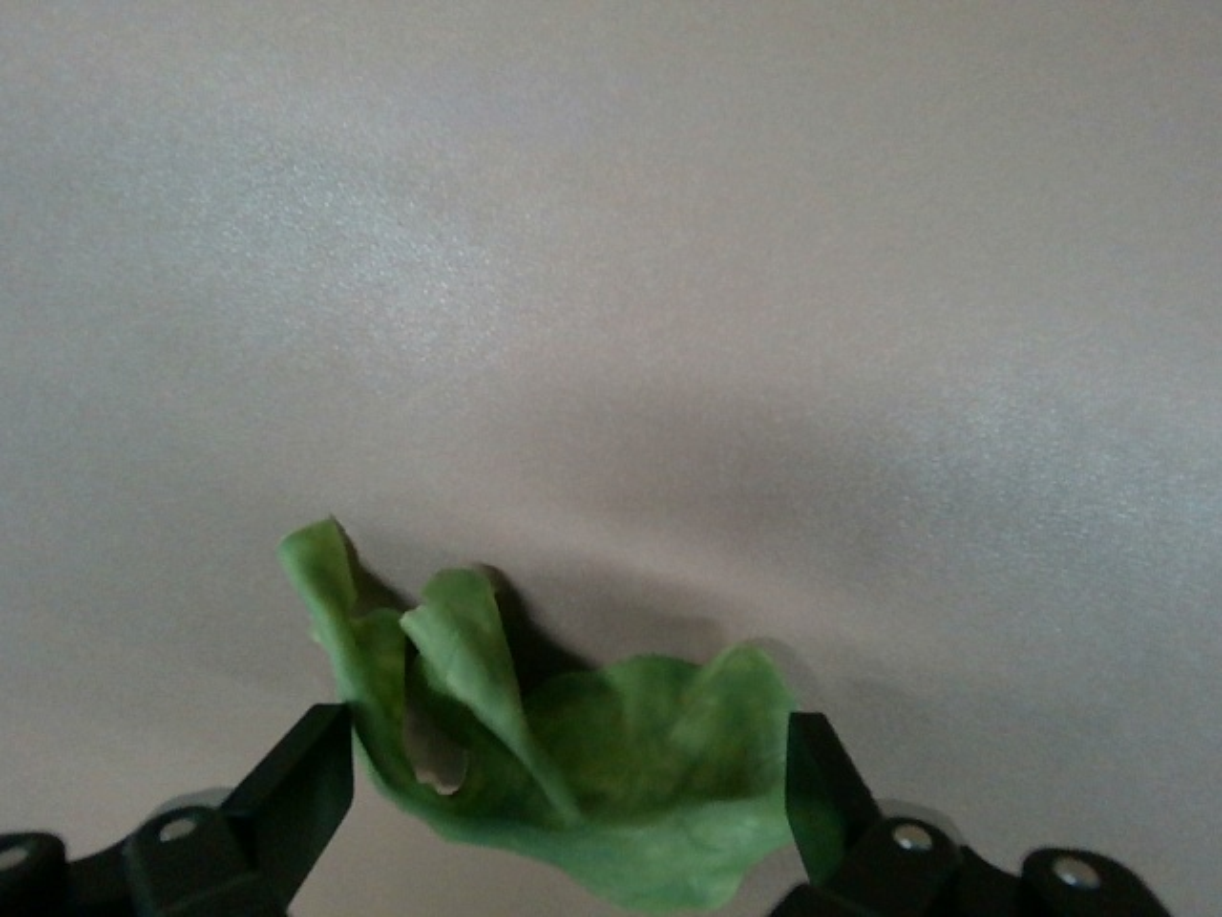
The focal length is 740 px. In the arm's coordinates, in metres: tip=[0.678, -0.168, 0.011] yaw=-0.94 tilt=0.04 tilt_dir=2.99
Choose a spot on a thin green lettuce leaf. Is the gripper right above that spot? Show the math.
Thin green lettuce leaf: pixel (634, 774)
Going straight down, the gripper lands at: (570, 746)
Error right in the image ≈ 0.015 m
Error up in the image ≈ -0.002 m
Image right, in the arm's axes = (cos(yaw), sin(yaw)) = (cos(-0.94), sin(-0.94)) = (0.590, -0.808)
Image up, in the arm's axes = (-sin(yaw), cos(yaw)) = (0.808, 0.590)
Move = error right * image right + error up * image up = 0.015 * (0.590, -0.808) + (-0.002) * (0.808, 0.590) = (0.007, -0.013) m
New position = tip + move = (0.678, -0.168) + (0.007, -0.013) = (0.685, -0.181) m
Distance to move = sqrt(0.007^2 + (-0.013)^2) = 0.015 m
Lined up (within 0.02 m)? 0.015 < 0.02, so yes
